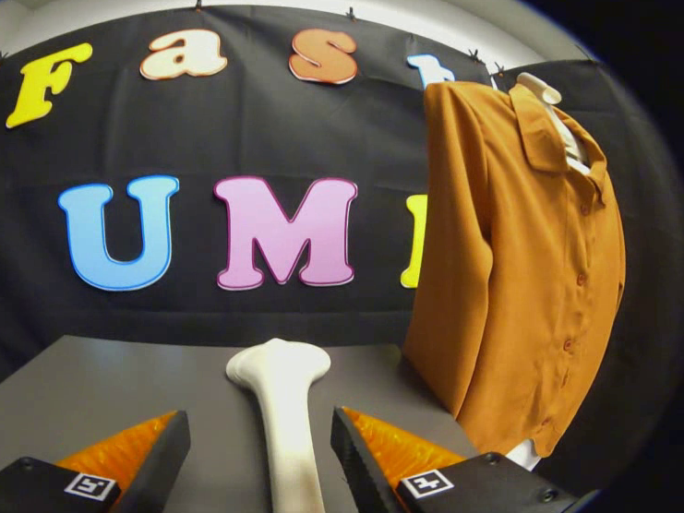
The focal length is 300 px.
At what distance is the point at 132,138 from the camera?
1.801 ft

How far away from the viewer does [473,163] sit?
0.855ft

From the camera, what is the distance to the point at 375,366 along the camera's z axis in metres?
0.353

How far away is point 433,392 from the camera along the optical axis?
29.8 centimetres

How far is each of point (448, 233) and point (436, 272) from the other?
49 millimetres

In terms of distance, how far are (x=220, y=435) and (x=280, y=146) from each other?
70.6 centimetres

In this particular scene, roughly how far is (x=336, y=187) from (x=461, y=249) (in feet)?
1.829

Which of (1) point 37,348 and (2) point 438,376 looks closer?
(2) point 438,376

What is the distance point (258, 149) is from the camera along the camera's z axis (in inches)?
26.79

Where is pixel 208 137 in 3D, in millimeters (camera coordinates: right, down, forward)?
(-298, -340, 628)

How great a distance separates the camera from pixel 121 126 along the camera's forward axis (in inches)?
20.88

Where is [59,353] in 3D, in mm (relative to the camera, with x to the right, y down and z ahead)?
(-384, 150, 261)

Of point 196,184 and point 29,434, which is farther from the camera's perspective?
point 196,184

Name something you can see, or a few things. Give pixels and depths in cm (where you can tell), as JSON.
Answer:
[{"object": "desk", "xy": [108, 395], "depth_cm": 21.3}, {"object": "white steamer", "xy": [288, 441], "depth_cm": 17.0}, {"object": "orange shirt", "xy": [523, 266]}]

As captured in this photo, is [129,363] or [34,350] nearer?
[129,363]

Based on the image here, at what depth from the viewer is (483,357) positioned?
0.255 m

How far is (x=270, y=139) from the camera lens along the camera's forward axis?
69.0cm

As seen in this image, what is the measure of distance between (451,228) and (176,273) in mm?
623
